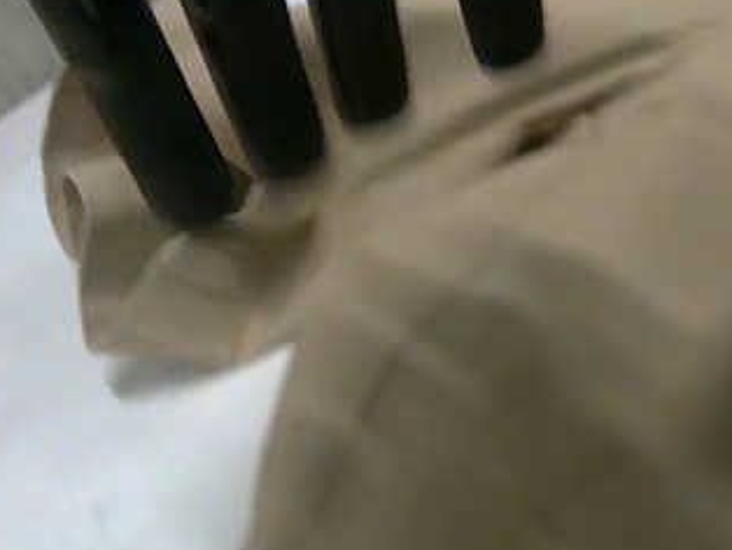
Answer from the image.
[INFO] shallower of pixel (x=31, y=492) and pixel (x=8, y=395): Pixel (x=31, y=492).
[INFO] range pixel (x=31, y=492) to pixel (x=33, y=278): 157mm.
[INFO] far object pixel (x=183, y=334) vs pixel (x=22, y=236): Pixel (x=22, y=236).
[INFO] which farther pixel (x=33, y=278) vs pixel (x=24, y=192): Pixel (x=24, y=192).
[INFO] pixel (x=89, y=392) distance to camera: 335mm.
